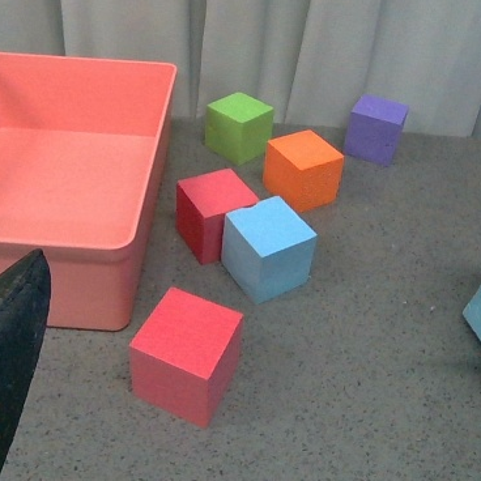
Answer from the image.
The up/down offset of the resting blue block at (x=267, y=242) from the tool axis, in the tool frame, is 0.196 meters down.
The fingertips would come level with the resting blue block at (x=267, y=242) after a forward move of 0.266 meters.
